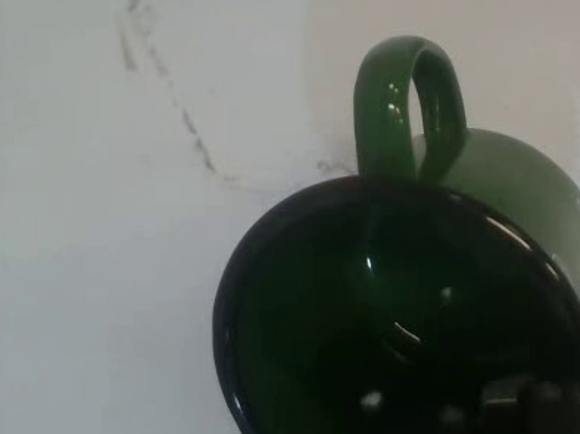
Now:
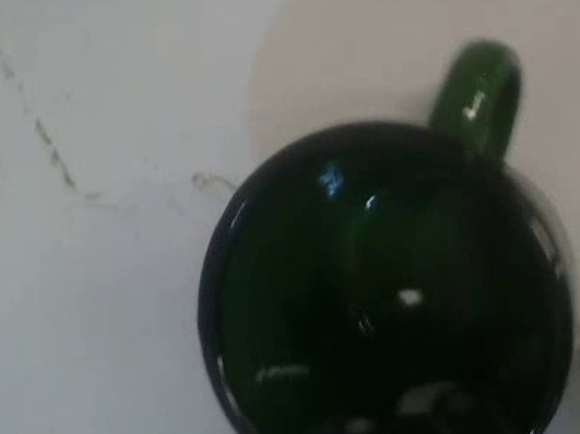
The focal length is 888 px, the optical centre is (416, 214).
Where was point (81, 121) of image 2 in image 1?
[223, 114]
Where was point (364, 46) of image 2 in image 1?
[475, 55]
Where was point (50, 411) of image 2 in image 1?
[181, 366]
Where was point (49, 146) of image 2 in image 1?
[194, 135]
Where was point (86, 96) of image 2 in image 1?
[228, 92]
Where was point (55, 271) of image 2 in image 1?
[192, 243]
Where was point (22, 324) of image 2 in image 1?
[160, 289]
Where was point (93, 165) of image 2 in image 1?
[231, 152]
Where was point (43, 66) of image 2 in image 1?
[192, 66]
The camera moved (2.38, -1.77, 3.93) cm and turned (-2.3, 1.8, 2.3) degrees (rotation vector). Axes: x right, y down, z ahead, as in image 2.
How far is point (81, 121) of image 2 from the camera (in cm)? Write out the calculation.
In image 1: (223, 114)
Lens distortion: small
Without the rotation = (223, 114) rotated by (2.3, -1.8, -2.3) degrees = (188, 85)
Shift in x = 188 - 81 = 107 px
Pixels from centre = 188 - 416 = -228 px
Depth = (focal length * move right - pixels from centre * move ahead) / shift = (888 * 2.38 - (-228) * 3.93) / 107 = (2113.44 - (-896.04)) / 107 = 3009.48 / 107 = 28.1 cm
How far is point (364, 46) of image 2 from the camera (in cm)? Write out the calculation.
In image 1: (475, 55)
Lens distortion: small
Without the rotation = (475, 55) rotated by (2.3, -1.8, -2.3) degrees = (440, 16)
Shift in x = 440 - 364 = 76 px
Pixels from centre = 440 - 416 = 24 px
Depth = (focal length * move right - pixels from centre * move ahead) / shift = (888 * 2.38 - 24 * 3.93) / 76 = (2113.44 - 94.32) / 76 = 2019.12 / 76 = 26.6 cm
